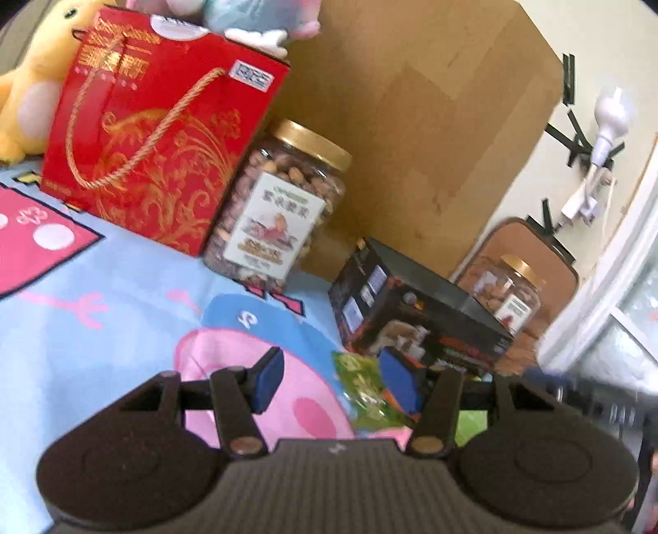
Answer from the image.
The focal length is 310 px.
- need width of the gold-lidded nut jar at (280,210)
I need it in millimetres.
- roughly 83mm
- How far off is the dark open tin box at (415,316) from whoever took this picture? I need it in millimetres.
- Its depth is about 271mm.
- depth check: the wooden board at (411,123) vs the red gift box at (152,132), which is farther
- Looks like the wooden board.
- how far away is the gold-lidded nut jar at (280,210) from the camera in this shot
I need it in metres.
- About 0.252m from the camera.
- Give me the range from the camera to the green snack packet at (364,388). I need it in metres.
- The camera is 0.235m from the green snack packet at (364,388).
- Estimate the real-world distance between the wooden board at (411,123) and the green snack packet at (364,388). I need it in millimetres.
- Close to 331mm.
